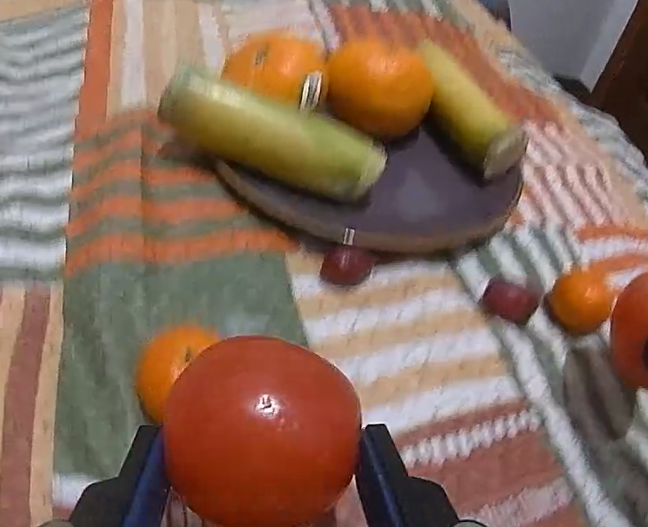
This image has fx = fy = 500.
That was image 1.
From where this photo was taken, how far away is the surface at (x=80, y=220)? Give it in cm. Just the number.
22.9
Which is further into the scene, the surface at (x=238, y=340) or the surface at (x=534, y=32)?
surface at (x=534, y=32)
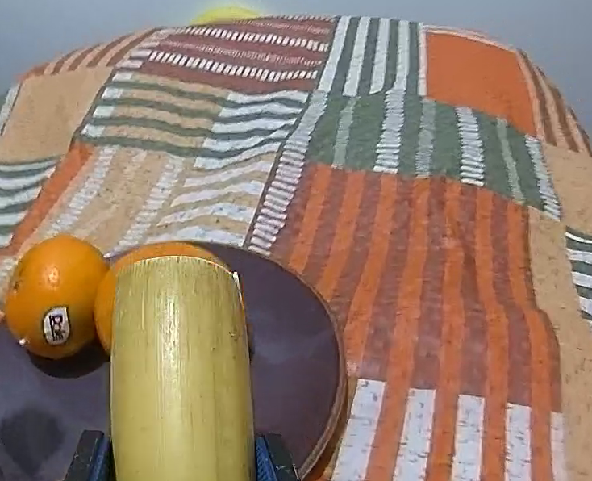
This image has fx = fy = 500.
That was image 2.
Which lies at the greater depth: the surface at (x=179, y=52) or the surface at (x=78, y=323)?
surface at (x=179, y=52)
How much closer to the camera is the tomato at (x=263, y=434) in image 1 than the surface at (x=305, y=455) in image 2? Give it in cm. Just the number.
7.7
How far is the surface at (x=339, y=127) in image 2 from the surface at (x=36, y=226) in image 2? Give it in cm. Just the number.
25.3
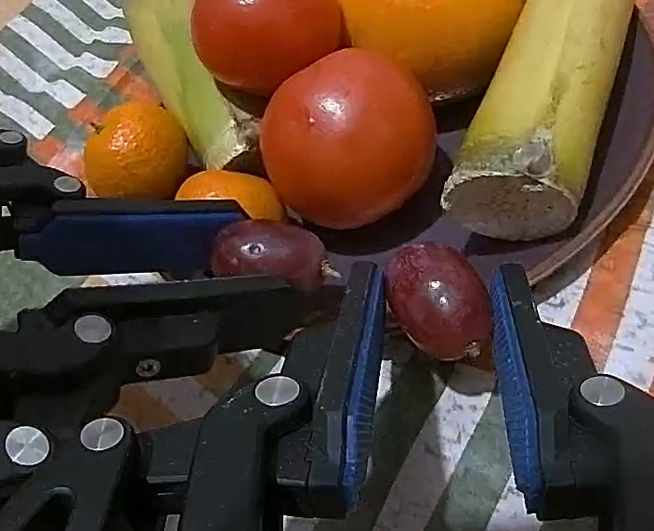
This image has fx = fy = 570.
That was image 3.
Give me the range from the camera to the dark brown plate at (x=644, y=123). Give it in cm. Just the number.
14.2
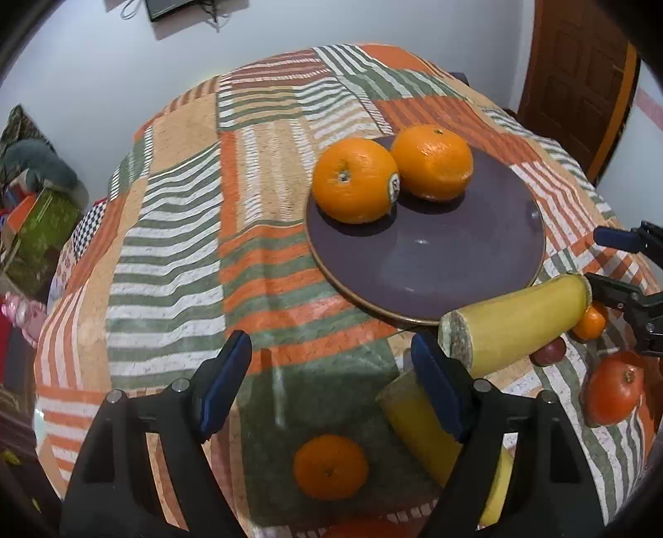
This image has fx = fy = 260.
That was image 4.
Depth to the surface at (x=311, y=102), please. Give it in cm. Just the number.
32.1
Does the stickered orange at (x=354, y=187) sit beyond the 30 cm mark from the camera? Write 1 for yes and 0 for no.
0
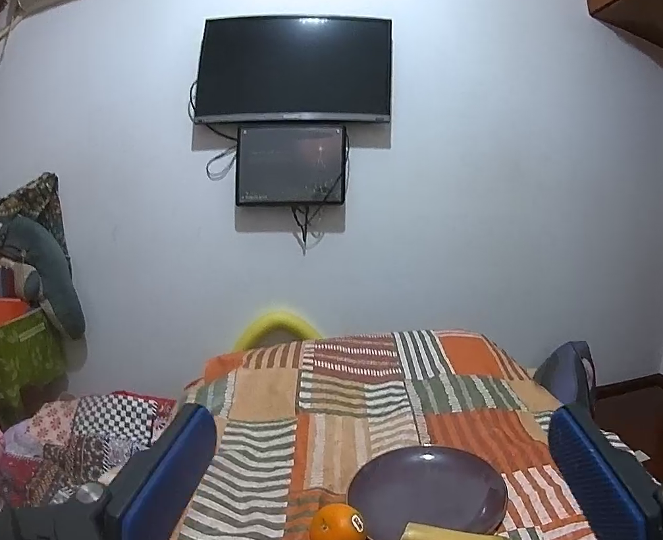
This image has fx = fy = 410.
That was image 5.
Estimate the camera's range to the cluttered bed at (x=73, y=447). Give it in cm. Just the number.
78.0
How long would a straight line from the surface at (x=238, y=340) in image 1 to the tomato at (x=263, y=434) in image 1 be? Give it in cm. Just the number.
2.5
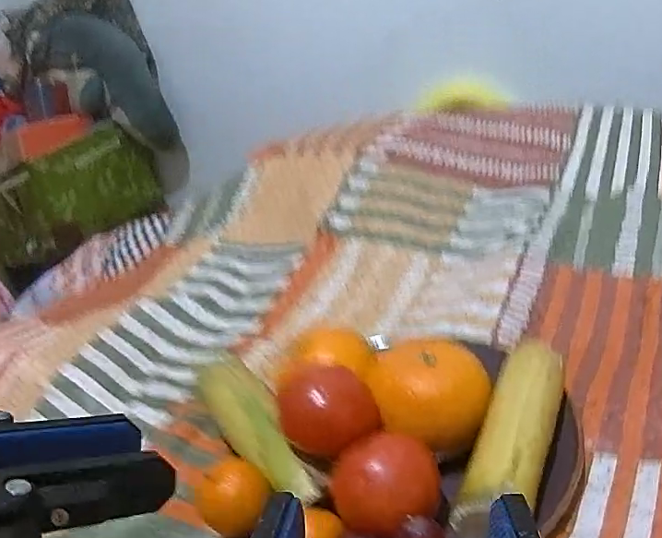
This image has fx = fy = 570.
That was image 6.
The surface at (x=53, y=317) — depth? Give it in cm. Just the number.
49.5
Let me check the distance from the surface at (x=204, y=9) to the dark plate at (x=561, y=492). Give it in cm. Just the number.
157.9
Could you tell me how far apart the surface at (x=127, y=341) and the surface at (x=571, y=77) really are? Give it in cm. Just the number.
112.8
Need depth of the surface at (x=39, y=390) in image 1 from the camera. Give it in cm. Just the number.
16.3
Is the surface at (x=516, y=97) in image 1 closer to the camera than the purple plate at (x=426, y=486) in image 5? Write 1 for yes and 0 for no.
1
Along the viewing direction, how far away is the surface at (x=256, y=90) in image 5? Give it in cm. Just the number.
137.2
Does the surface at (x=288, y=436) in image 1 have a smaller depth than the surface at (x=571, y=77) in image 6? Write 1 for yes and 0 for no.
1
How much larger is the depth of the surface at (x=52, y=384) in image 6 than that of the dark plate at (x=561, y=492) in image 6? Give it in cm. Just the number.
18.9
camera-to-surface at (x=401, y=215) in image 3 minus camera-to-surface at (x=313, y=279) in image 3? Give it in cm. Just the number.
4.2
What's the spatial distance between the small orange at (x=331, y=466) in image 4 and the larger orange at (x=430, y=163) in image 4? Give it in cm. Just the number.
19.0
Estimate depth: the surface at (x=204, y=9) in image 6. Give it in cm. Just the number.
147.8
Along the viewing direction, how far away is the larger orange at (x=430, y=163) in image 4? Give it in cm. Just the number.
15.8
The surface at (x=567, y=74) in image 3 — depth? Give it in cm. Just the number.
12.8
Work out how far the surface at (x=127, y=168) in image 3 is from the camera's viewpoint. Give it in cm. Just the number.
17.5
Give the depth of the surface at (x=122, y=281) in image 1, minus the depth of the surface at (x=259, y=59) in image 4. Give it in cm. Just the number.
-61.2
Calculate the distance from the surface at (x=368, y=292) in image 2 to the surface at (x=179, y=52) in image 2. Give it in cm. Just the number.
36.5
